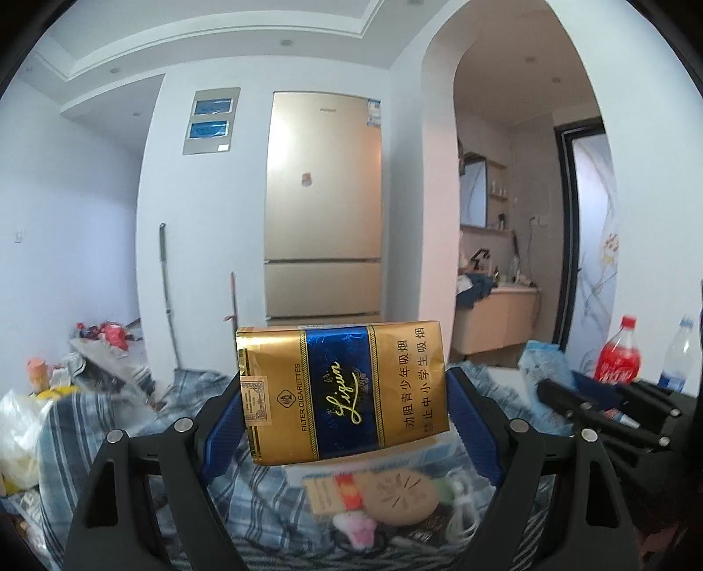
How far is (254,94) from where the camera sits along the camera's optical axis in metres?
1.342

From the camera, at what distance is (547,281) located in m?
1.714

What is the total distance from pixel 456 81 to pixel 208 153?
1.812 m

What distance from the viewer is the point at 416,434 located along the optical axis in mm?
100

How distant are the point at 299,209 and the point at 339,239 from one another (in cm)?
21.8

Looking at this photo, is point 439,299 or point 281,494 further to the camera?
point 439,299

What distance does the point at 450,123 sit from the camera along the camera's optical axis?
1270mm

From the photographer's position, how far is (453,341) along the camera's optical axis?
5.363ft

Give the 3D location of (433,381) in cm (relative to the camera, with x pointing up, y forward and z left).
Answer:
(-3.6, 10.6, -3.4)

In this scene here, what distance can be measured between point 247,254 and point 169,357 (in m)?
0.902

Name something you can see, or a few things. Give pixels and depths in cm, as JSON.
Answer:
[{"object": "gold pack", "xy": [343, 391], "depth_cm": 9.8}]

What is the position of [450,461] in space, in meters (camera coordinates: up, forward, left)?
(-0.236, 0.315, -0.141)

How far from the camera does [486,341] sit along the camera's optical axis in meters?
1.585

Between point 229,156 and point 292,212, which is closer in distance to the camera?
point 292,212

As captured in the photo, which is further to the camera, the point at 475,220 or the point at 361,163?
the point at 475,220

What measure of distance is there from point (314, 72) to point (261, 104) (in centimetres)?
46.8

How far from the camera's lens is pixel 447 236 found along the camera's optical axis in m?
1.382

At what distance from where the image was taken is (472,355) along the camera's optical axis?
2092 mm
